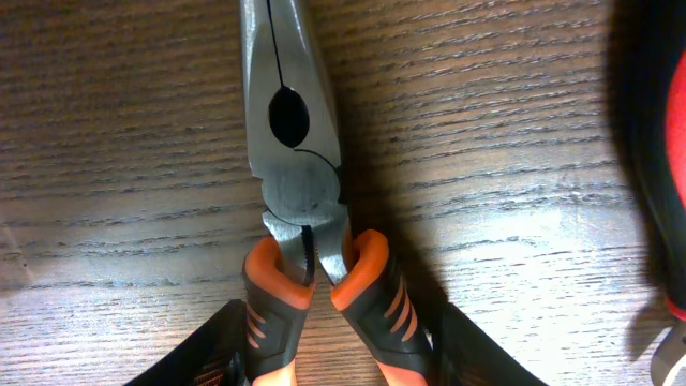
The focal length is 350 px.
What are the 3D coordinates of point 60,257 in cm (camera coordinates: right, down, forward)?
(-7.8, 1.9, 9.7)

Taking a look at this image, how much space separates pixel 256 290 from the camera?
7.8 centimetres

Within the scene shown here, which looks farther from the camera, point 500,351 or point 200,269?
point 200,269

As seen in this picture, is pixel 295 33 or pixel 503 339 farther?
pixel 503 339

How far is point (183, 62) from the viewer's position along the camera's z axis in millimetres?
76

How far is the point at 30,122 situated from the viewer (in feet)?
0.272

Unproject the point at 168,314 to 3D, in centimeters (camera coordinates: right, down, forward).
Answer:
(-5.0, 3.6, 10.2)

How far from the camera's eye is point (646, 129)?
0.069 metres

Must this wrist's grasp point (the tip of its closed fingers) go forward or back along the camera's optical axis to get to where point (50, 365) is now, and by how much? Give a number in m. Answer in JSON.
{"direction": "forward", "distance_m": 0.017}

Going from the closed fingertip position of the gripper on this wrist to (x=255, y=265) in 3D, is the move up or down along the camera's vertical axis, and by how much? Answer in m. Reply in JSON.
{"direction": "up", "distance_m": 0.018}

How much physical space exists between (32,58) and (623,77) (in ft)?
0.421

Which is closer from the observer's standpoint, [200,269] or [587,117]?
[587,117]

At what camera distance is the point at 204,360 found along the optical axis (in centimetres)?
6.6

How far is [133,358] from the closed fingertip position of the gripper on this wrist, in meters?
0.069

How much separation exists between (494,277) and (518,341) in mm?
24

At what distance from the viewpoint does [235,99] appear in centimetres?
7.8

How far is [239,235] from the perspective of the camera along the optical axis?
9.1 centimetres

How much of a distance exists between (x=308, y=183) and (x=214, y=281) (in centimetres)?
4.4

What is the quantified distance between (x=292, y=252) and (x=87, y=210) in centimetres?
5.7

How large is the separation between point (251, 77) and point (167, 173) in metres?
0.035

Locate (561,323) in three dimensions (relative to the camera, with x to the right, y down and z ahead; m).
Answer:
(0.061, 0.036, 0.095)

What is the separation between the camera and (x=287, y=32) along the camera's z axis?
6.7cm

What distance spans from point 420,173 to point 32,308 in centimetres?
12.0

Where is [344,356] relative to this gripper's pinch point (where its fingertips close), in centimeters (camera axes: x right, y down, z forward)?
(0.2, 1.4, 0.9)

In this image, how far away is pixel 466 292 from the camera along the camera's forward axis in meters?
0.093
